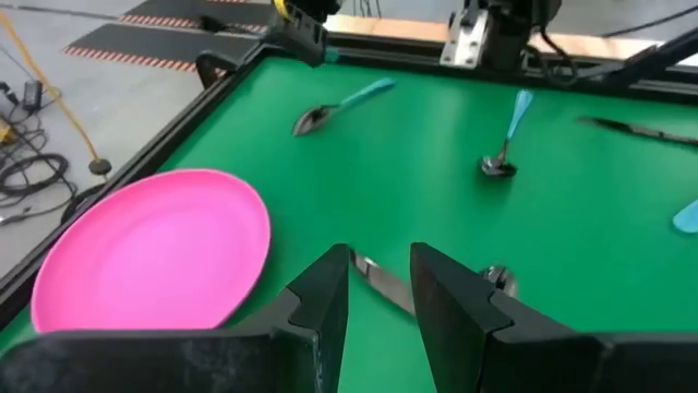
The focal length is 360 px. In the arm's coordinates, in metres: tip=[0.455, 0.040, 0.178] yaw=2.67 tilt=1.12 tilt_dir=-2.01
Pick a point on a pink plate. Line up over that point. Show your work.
Pink plate: at (154, 265)
Spot straight below the gripper: below the picture
Gap right in the picture ~ -0.200 m
Gap up in the picture ~ 0.115 m
Picture right, in the arm's axes = (cos(yaw), sin(yaw)) = (cos(2.67), sin(2.67)) = (-0.891, 0.454)
Picture up, in the arm's axes = (-sin(yaw), cos(yaw)) = (-0.454, -0.891)
Move = gap right * picture right + gap up * picture up = -0.200 * (-0.891, 0.454) + 0.115 * (-0.454, -0.891) = (0.126, -0.193) m
Goal = tip + move = (0.455, 0.040) + (0.126, -0.193) = (0.581, -0.153) m
Length of the move = sqrt(0.126**2 + (-0.193)**2) = 0.230 m
Lined up before moving (within 0.02 m)? 0.230 >= 0.02, so no
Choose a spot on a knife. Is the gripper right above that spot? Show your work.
Knife: at (390, 287)
Spot straight below the gripper: below the picture
Gap right in the picture ~ 0.011 m
Gap up in the picture ~ 0.085 m
Picture right, in the arm's axes = (cos(yaw), sin(yaw)) = (cos(2.67), sin(2.67)) = (-0.891, 0.454)
Picture up, in the arm's axes = (-sin(yaw), cos(yaw)) = (-0.454, -0.891)
Move = gap right * picture right + gap up * picture up = 0.011 * (-0.891, 0.454) + 0.085 * (-0.454, -0.891) = (-0.048, -0.071) m
Goal = tip + move = (0.455, 0.040) + (-0.048, -0.071) = (0.407, -0.031) m
Length of the move = sqrt((-0.048)**2 + (-0.071)**2) = 0.086 m
Lined up (within 0.02 m)? 0.086 >= 0.02, so no
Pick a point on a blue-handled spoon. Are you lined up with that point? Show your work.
Blue-handled spoon: at (316, 116)
Spot straight below the gripper: below the picture
Gap right in the picture ~ -0.067 m
Gap up in the picture ~ 0.332 m
Picture right, in the arm's axes = (cos(yaw), sin(yaw)) = (cos(2.67), sin(2.67)) = (-0.891, 0.454)
Picture up, in the arm's axes = (-sin(yaw), cos(yaw)) = (-0.454, -0.891)
Move = gap right * picture right + gap up * picture up = -0.067 * (-0.891, 0.454) + 0.332 * (-0.454, -0.891) = (-0.091, -0.326) m
Goal = tip + move = (0.455, 0.040) + (-0.091, -0.326) = (0.364, -0.286) m
Length of the move = sqrt((-0.091)**2 + (-0.326)**2) = 0.338 m
Lined up (within 0.02 m)? 0.338 >= 0.02, so no
